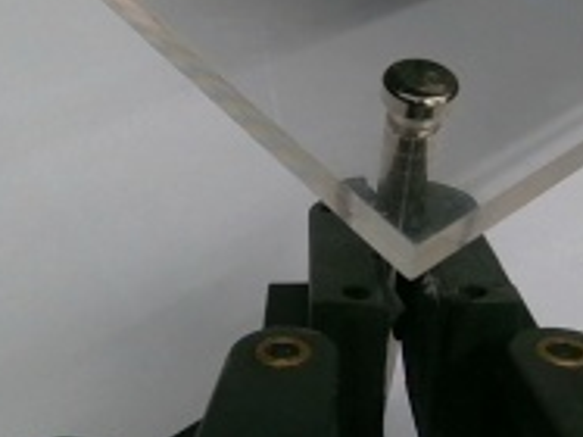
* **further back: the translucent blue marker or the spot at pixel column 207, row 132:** not in view
